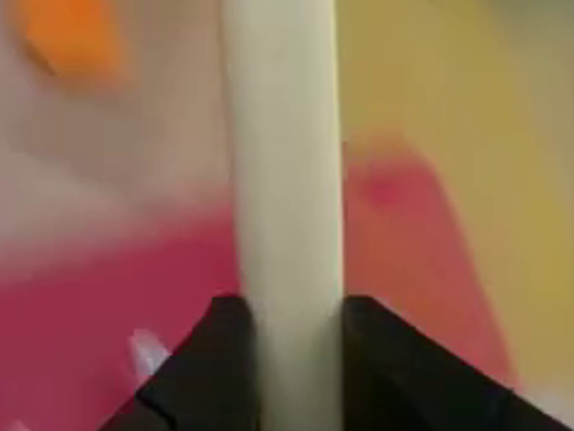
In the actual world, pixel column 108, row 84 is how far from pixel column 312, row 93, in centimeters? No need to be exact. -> 16 centimeters
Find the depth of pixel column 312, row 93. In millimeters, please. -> 95 millimeters
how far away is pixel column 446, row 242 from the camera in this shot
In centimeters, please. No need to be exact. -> 34 centimeters
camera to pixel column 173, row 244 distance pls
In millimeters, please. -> 242 millimeters
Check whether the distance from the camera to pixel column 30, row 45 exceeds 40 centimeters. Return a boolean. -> false
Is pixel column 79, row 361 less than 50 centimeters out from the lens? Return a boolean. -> true
